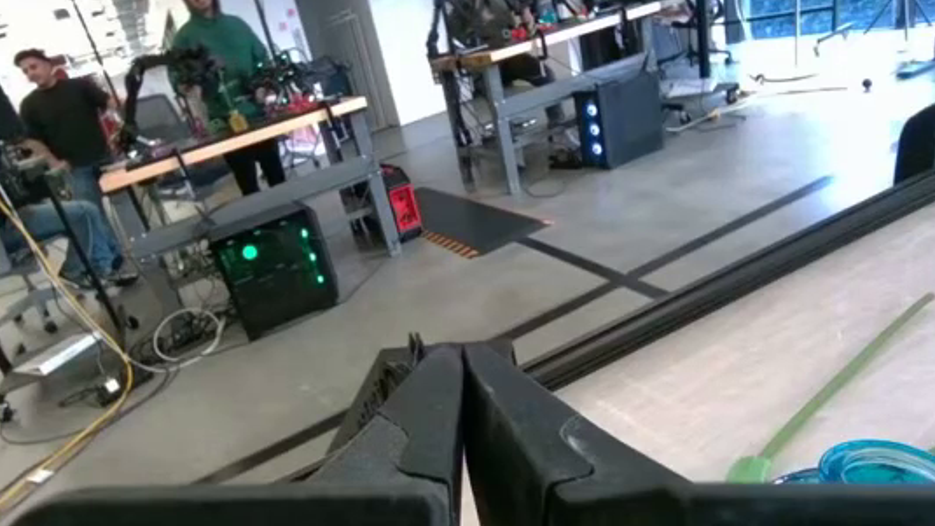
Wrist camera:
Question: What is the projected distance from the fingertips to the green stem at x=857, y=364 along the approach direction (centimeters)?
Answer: I'd say 21.5 centimeters.

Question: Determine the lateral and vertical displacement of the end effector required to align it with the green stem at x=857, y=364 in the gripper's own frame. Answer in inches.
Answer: Move the gripper 10.7 inches right and 4.7 inches down.

